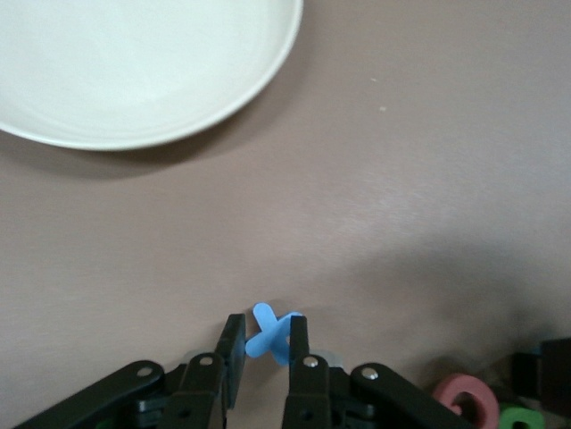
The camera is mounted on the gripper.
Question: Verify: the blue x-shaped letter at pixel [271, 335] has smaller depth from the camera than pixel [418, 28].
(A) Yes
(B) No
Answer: A

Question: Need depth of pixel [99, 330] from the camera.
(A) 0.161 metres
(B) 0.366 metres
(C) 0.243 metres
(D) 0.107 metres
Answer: A

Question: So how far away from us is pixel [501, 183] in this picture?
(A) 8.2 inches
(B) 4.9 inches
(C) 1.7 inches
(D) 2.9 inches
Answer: A

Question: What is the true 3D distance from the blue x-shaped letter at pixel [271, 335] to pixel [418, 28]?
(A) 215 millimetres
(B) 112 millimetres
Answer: A

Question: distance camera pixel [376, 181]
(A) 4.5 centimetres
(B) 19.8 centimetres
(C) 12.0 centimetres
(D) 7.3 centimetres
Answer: B

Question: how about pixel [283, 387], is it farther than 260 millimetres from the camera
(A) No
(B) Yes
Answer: A

